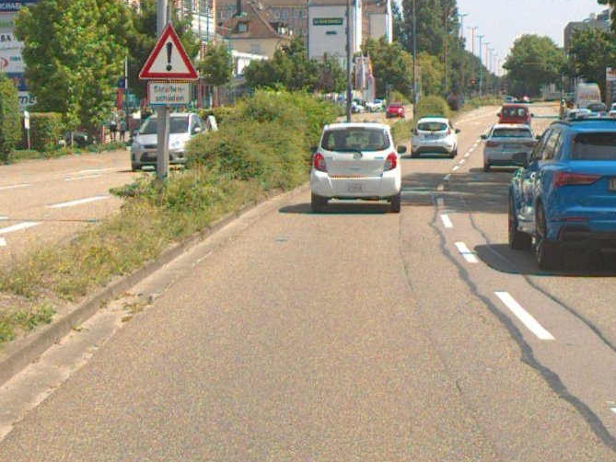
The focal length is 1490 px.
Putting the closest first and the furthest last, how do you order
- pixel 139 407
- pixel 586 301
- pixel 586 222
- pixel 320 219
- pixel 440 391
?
pixel 139 407, pixel 440 391, pixel 586 301, pixel 586 222, pixel 320 219

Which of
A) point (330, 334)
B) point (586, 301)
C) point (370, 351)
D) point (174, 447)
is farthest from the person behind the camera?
point (586, 301)

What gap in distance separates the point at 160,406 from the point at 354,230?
13905mm

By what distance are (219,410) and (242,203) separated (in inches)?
725

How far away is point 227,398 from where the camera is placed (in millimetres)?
8406

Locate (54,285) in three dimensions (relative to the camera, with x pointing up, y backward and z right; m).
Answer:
(-0.41, -11.80, -2.00)

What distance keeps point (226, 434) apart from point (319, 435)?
469mm

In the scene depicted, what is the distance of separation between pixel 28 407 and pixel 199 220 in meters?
12.1

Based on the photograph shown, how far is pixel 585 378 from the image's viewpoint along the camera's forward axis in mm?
9262

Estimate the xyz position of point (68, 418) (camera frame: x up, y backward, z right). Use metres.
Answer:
(-0.94, -7.96, -1.27)

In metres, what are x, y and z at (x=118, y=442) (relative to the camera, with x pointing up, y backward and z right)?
(-0.98, -7.33, -0.92)

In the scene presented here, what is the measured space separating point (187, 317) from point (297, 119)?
80.3ft

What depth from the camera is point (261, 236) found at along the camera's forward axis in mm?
20791

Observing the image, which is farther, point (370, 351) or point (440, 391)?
point (370, 351)

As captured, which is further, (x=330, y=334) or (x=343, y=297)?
(x=343, y=297)

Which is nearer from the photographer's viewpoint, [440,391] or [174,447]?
[174,447]

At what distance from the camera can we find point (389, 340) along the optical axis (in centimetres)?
1072

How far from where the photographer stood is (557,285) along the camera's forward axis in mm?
14534

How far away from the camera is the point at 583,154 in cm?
1551

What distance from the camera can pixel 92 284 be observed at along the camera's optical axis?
1227cm

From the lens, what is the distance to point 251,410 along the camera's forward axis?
8.21 meters

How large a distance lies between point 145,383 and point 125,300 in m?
4.20

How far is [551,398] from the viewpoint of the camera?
8.58 metres
